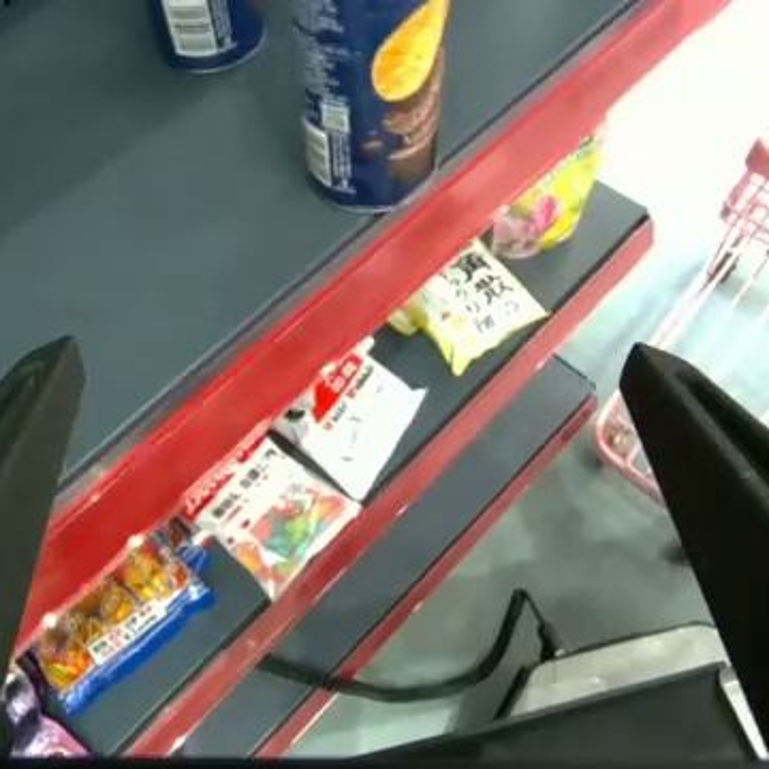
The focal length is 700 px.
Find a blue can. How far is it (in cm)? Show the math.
Location: (223, 39)
Edges: (154, 36), (261, 36)
Span in pixels = 261 - 154 = 107 px
Actual span ~ 6.1 cm
Depth = focal length * actual span / span in pixels = 700 * 6.1 / 107 = 39.9 cm
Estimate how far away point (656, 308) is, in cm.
131.8
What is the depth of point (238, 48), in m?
0.398
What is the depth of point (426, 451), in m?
0.733
